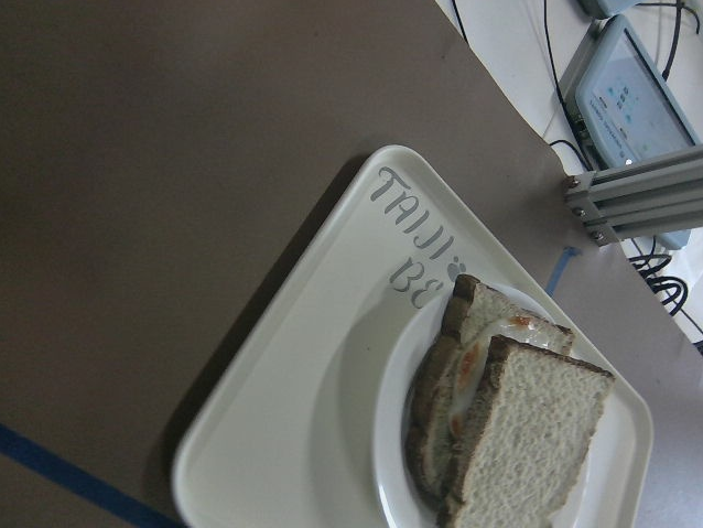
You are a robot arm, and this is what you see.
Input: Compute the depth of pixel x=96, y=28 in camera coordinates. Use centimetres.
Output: 25.6 cm
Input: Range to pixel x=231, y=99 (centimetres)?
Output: 29.3 cm
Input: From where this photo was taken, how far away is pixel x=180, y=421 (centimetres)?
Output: 25.8 cm
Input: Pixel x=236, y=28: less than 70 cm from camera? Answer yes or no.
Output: Yes
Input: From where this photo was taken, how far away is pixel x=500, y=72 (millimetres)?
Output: 597 mm
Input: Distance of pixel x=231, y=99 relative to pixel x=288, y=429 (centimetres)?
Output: 19.0 cm
